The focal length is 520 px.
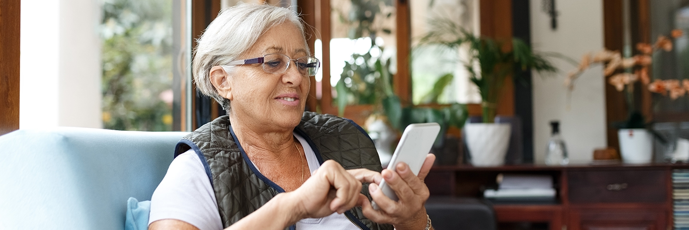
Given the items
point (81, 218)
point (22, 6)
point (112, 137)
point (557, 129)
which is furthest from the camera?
point (557, 129)

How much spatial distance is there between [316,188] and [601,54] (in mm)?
2265

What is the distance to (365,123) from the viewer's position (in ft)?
9.68

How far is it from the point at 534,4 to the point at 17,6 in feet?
8.59

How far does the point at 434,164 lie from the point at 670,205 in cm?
105

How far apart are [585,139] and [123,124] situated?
8.91 ft

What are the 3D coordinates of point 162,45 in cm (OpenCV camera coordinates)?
(-122, -47, 348)

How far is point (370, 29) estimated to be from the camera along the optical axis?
2996mm

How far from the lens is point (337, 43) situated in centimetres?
306

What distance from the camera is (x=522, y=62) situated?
261 centimetres

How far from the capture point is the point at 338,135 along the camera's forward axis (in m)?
1.39

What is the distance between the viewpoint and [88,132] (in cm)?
99

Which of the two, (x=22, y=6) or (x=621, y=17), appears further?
(x=621, y=17)

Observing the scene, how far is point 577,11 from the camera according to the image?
9.54 feet

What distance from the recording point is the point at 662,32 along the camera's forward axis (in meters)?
2.78

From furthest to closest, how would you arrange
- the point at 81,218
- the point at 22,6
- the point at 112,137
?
the point at 22,6
the point at 112,137
the point at 81,218

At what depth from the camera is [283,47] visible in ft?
4.03

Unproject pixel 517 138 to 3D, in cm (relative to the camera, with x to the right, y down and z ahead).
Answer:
(91, 12, 272)

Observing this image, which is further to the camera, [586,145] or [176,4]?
[586,145]

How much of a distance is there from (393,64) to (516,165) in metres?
0.93

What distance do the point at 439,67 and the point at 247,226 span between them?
7.35ft

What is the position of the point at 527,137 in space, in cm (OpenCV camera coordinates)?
(102, 13, 291)
